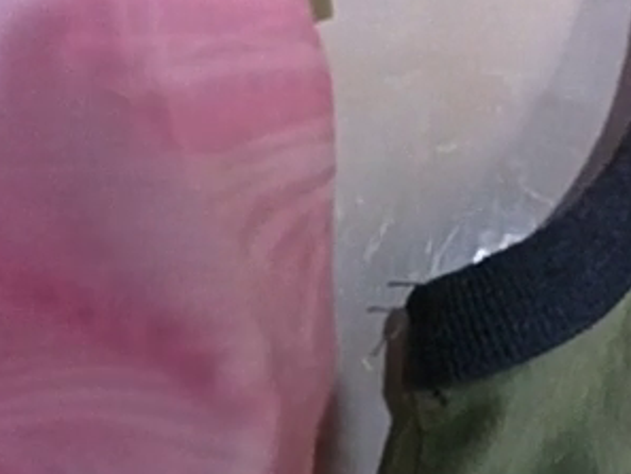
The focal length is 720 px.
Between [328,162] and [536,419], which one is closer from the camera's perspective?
[536,419]

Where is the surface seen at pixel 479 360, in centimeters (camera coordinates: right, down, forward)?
(2.6, 1.9, 11.0)

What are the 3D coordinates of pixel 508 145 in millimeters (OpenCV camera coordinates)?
(37, -18, 135)

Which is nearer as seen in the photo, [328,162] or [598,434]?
[598,434]

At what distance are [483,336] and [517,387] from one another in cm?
1.2

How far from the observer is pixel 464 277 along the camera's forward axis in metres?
0.111

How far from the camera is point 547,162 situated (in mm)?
133

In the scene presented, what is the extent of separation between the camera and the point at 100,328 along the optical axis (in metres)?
0.105

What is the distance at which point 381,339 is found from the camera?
130mm

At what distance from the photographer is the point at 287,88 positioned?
5.52 inches

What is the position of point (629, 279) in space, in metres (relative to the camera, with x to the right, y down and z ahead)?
(0.053, 0.006, 0.114)

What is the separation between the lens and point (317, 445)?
0.416 feet

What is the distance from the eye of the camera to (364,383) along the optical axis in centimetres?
12.9

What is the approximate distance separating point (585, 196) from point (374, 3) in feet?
0.194

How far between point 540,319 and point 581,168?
3.8 centimetres

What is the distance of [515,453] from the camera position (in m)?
0.114

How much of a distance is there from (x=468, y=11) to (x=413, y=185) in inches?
1.54

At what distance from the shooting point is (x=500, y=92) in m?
0.137
